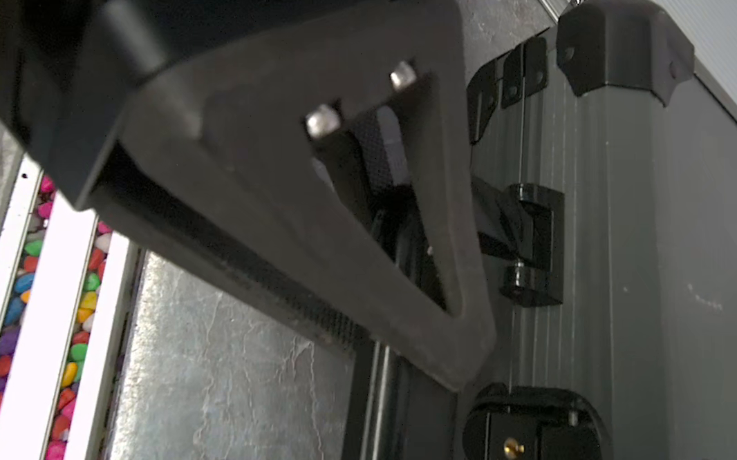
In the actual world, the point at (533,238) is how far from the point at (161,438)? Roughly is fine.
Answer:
218 millimetres
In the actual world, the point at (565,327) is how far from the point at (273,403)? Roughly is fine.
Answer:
188 millimetres
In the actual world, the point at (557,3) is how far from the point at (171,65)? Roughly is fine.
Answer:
370 millimetres
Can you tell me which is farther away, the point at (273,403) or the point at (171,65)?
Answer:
The point at (273,403)
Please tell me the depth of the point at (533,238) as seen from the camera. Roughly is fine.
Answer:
138 millimetres
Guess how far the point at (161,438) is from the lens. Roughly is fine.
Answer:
260 millimetres
